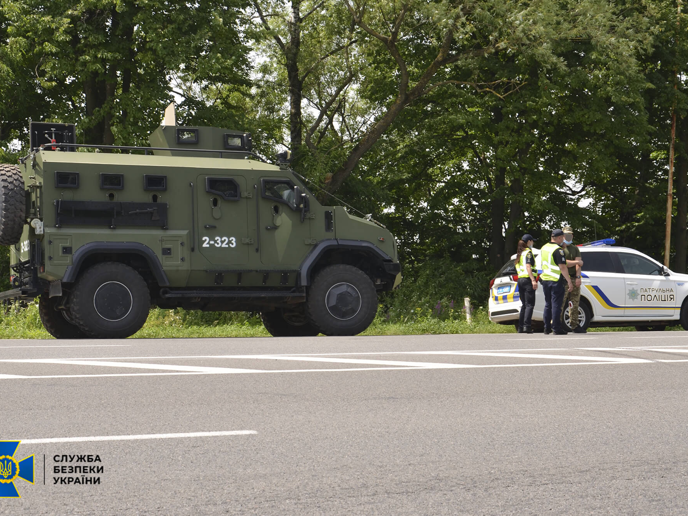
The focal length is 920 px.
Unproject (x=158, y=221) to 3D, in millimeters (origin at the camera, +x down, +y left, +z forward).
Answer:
(-538, 2713, 13395)

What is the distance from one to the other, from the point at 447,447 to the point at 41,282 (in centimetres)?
940

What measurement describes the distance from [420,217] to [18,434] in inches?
1040

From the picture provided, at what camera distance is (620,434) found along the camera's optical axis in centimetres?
546

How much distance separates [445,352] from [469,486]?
613 centimetres

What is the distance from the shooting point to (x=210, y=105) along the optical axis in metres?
25.9

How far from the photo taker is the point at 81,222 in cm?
1300

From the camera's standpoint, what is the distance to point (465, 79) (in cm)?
2859

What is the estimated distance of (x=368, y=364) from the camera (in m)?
8.87

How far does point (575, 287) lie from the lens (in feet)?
49.1

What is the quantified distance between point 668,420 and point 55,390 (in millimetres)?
4349

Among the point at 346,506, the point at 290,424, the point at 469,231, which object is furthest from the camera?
the point at 469,231

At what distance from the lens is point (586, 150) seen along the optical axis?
1077 inches

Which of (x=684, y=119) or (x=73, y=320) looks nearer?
(x=73, y=320)

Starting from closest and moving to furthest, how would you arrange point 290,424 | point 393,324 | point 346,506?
point 346,506 < point 290,424 < point 393,324

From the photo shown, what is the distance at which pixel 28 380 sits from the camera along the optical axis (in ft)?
24.1

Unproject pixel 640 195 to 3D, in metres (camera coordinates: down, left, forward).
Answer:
(-2.16, -10.22, 31.53)

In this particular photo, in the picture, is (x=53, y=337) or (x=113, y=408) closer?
(x=113, y=408)

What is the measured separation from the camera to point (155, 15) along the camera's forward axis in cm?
2215

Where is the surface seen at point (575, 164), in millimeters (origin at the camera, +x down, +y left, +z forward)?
(-2865, -7098, 28099)

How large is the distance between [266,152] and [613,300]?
505 inches

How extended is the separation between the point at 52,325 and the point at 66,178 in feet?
9.13

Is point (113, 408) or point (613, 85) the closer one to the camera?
point (113, 408)
